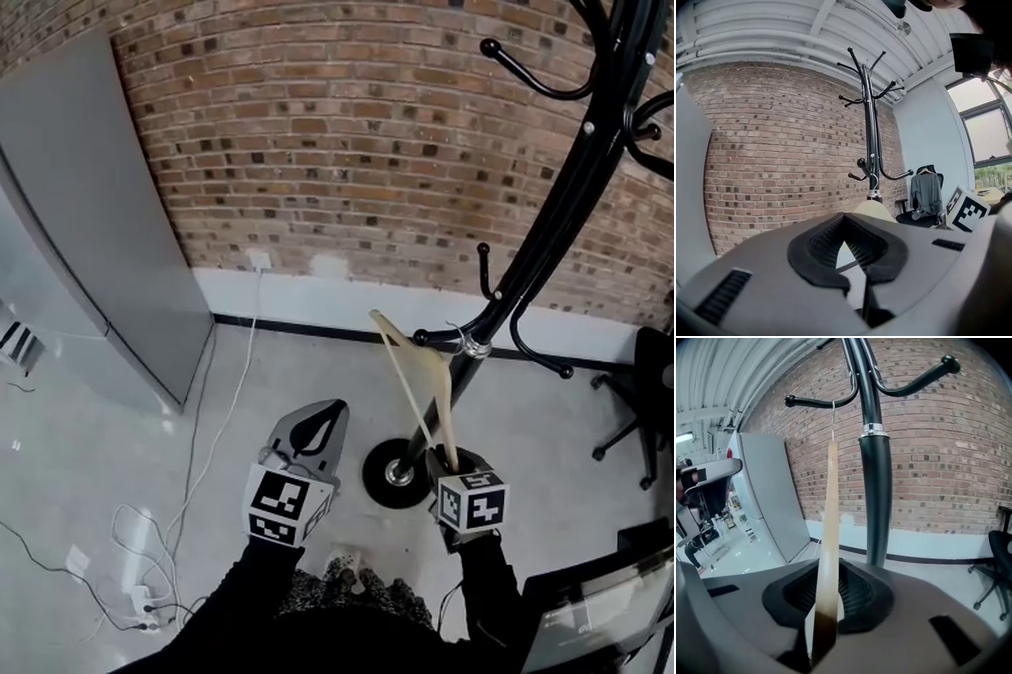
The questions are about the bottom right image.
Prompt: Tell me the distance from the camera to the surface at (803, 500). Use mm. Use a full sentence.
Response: The z-distance from the camera to the surface at (803, 500) is 1228mm.

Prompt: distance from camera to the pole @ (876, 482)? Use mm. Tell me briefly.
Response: The pole @ (876, 482) lies at roughly 159mm from the camera.

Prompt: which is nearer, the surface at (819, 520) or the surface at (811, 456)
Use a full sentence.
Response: Of the surface at (819, 520) and the surface at (811, 456), the lower depth value goes to the surface at (811, 456).

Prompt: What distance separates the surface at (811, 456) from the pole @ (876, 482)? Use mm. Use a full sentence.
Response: The distance from the surface at (811, 456) to the pole @ (876, 482) is 990mm.

